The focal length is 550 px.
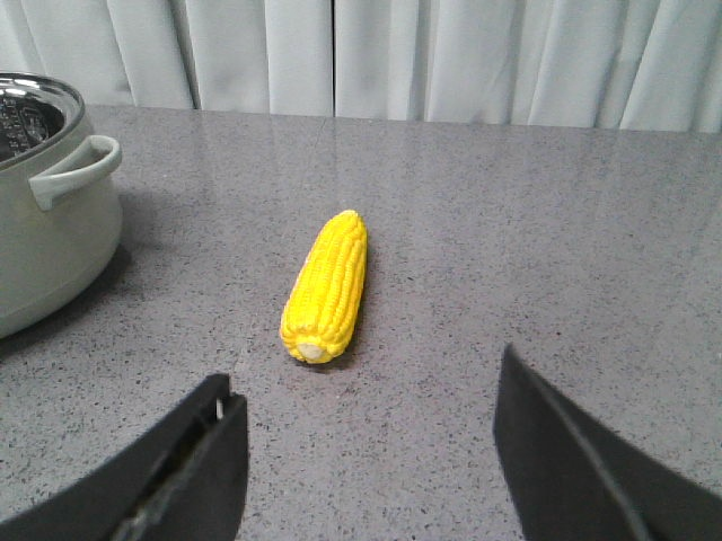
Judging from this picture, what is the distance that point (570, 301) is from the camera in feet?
1.504

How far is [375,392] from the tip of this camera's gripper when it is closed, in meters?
0.269

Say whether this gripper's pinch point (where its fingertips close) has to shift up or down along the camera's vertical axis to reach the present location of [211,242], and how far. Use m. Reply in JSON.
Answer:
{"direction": "up", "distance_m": 0.046}

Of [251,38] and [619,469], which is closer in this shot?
[619,469]

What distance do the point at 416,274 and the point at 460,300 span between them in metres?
0.048

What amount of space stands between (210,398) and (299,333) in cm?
27.7

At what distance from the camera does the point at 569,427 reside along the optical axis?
85mm

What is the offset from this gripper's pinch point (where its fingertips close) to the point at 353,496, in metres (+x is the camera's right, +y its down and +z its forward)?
(-0.005, 0.104, 0.201)

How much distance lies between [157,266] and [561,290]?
349mm

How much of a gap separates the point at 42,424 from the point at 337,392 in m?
0.188

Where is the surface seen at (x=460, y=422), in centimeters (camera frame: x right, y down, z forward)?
(6.7, 10.6, 36.0)

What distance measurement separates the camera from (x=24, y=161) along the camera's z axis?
35.9 centimetres

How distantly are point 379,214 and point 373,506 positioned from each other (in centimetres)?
31.5

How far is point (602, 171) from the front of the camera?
0.648 m

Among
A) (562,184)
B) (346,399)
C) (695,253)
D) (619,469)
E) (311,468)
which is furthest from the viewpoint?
(562,184)

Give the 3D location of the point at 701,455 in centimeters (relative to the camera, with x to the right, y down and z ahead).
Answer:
(21.0, 12.1, 34.2)

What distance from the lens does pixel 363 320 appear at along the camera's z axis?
1.434ft

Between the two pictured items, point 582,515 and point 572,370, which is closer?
point 582,515

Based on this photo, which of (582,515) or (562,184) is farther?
(562,184)

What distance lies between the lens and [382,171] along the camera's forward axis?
644 mm

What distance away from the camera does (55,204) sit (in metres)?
0.380

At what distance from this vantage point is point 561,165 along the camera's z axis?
0.663m

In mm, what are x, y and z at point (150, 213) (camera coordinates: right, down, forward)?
(-208, -44, 562)

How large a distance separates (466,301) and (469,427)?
0.412ft

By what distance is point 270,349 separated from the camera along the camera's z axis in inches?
16.17

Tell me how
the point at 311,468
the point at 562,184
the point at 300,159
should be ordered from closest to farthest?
1. the point at 311,468
2. the point at 562,184
3. the point at 300,159

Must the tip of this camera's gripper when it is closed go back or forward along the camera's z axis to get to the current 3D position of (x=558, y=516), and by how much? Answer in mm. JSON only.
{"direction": "back", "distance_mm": 32}
